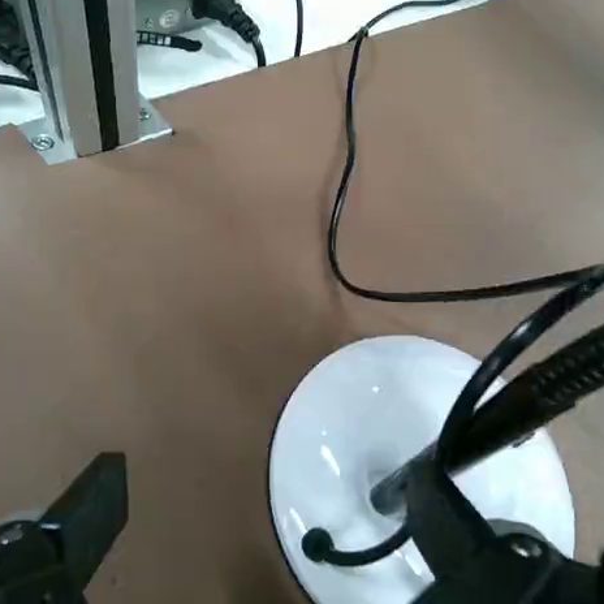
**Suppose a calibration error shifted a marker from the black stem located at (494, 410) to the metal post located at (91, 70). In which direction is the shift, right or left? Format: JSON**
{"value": "left"}

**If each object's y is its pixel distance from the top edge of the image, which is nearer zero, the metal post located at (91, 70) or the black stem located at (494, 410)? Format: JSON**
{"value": "the metal post"}

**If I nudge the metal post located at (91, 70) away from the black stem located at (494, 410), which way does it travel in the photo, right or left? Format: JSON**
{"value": "left"}

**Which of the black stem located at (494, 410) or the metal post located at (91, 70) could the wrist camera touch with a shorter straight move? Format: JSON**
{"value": "the black stem"}

